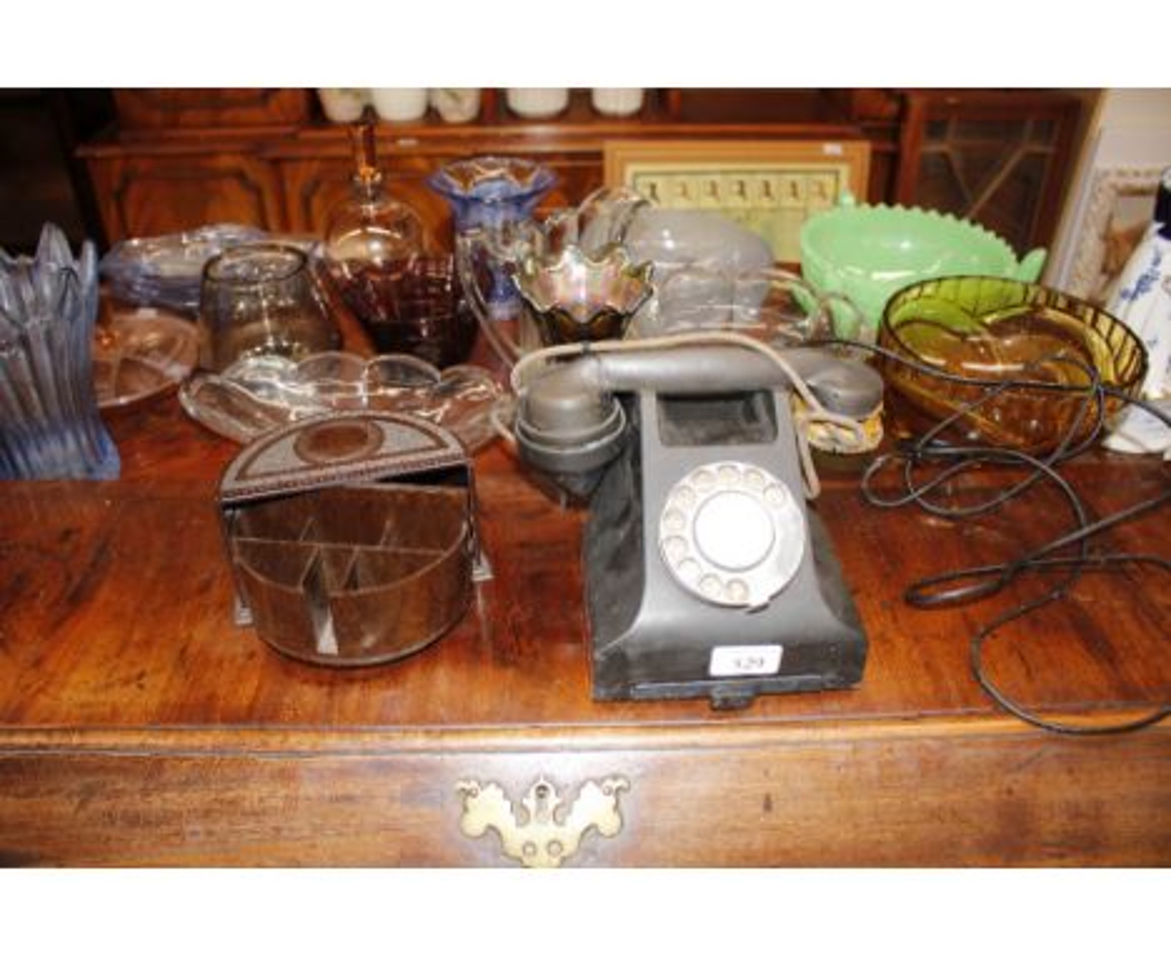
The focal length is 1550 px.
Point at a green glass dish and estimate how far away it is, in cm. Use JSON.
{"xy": [899, 254], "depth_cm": 134.2}
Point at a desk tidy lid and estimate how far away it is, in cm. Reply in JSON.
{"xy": [339, 454], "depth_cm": 99.6}
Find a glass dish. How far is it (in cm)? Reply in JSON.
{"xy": [344, 391], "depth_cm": 121.9}
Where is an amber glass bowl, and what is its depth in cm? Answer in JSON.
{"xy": [1004, 354], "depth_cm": 116.4}
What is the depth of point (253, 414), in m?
1.195
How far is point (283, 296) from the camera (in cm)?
123.3
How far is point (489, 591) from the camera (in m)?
1.053
